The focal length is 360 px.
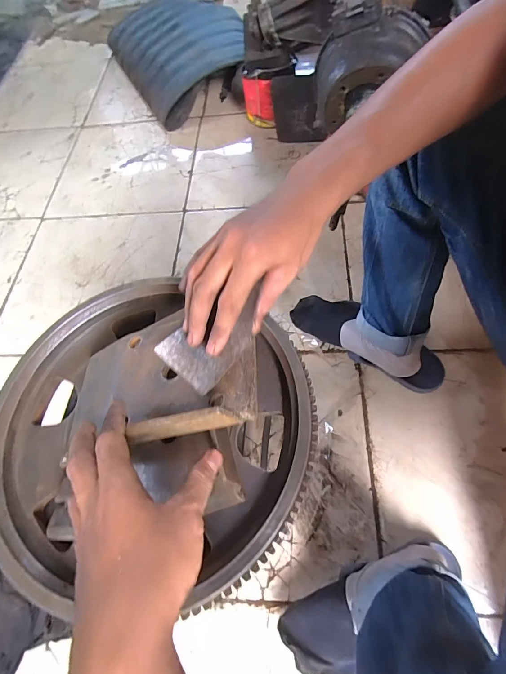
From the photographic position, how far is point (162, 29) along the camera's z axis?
42.94 inches

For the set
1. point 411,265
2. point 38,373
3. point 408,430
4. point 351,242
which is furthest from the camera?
point 351,242

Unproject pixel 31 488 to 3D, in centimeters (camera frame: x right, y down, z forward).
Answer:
(-20.8, 14.1, 35.4)

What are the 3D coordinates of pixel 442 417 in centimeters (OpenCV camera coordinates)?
(33.3, 14.0, 64.0)

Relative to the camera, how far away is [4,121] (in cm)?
115.4

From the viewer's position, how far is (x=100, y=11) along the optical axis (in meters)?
1.399

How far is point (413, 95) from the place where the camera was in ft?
0.912

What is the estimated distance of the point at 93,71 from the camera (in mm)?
1235

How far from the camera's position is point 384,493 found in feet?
1.989

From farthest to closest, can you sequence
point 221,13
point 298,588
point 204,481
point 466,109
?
point 221,13 → point 298,588 → point 466,109 → point 204,481

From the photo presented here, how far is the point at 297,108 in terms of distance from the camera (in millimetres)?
893

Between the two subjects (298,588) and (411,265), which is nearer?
(411,265)

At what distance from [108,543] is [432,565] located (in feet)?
1.345

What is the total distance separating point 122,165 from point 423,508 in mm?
1092

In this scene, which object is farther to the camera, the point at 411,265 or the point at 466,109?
the point at 411,265

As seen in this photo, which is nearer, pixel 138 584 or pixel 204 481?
pixel 138 584

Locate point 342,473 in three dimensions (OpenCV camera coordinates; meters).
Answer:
(0.152, 0.228, 0.621)

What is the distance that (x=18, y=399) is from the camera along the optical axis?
37.9 cm

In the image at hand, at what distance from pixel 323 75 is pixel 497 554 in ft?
2.551

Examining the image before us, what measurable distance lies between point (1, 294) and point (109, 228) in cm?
29.1

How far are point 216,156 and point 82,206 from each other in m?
0.394

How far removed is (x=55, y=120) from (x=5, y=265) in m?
0.589

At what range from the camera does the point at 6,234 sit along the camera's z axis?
3.092 feet
